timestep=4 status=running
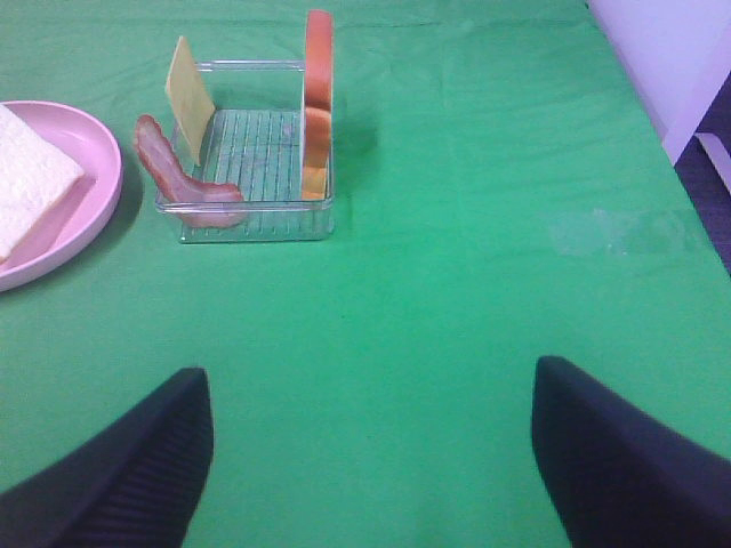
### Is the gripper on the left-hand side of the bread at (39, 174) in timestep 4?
No.

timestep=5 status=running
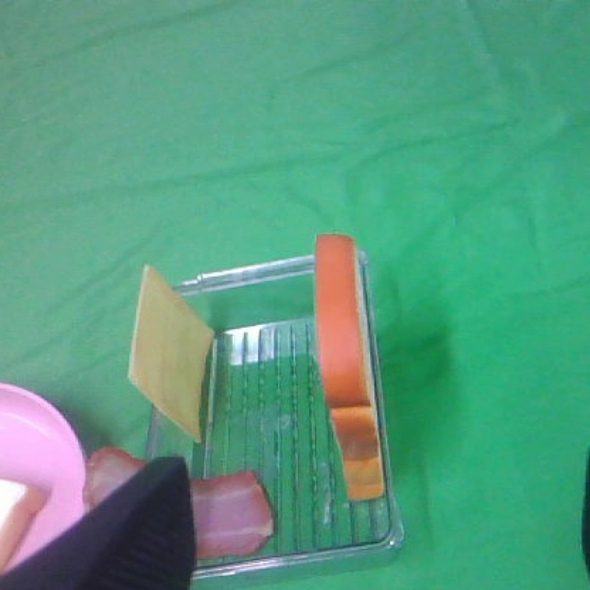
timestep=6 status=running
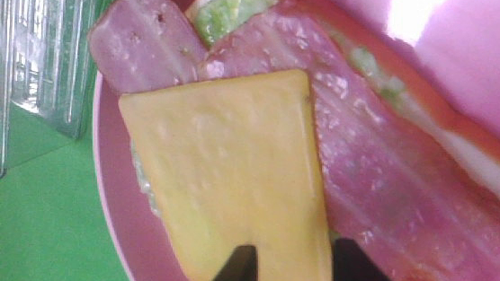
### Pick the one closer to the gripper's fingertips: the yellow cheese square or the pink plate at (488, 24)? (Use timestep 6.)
yellow cheese square

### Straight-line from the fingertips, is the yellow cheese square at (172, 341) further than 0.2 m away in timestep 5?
Yes.

